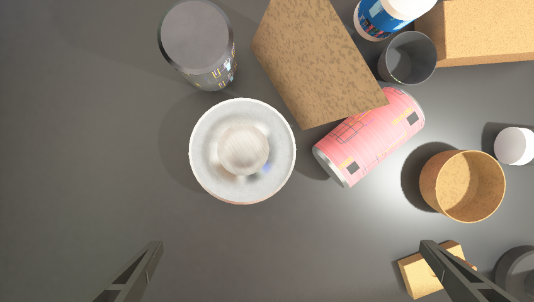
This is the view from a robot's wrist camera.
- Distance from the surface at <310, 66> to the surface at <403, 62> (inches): 7.1
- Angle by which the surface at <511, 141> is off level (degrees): 90
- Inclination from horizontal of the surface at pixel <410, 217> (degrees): 0
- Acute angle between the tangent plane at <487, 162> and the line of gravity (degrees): 3
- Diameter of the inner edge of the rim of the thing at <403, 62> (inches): 2.4
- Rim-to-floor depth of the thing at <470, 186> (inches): 1.5
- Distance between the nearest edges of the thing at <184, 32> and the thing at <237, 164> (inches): 0.7
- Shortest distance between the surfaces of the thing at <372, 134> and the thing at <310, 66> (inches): 0.6
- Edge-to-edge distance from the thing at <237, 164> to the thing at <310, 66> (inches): 0.9
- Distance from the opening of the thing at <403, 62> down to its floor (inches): 1.6
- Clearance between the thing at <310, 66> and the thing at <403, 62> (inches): 3.2
